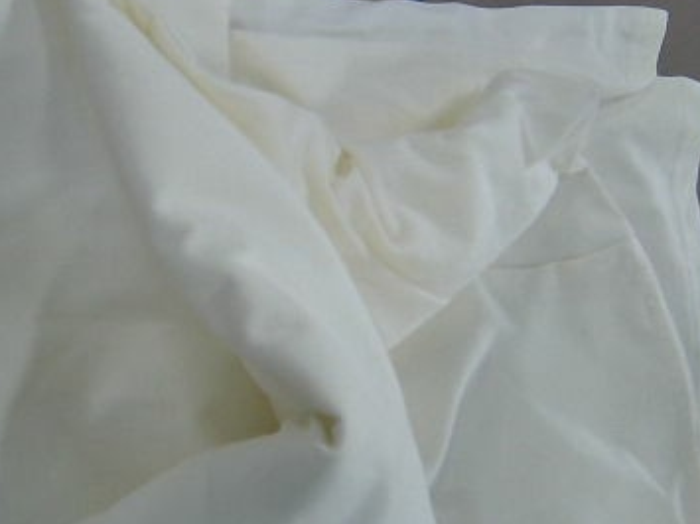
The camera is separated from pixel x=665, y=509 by 0.37m.
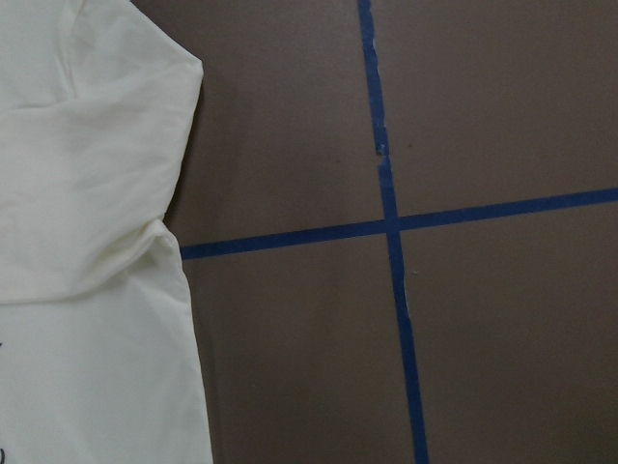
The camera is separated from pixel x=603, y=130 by 0.34m.
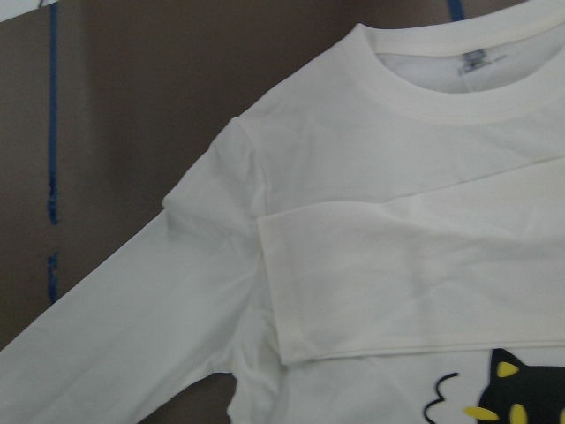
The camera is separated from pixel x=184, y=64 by 0.39m.
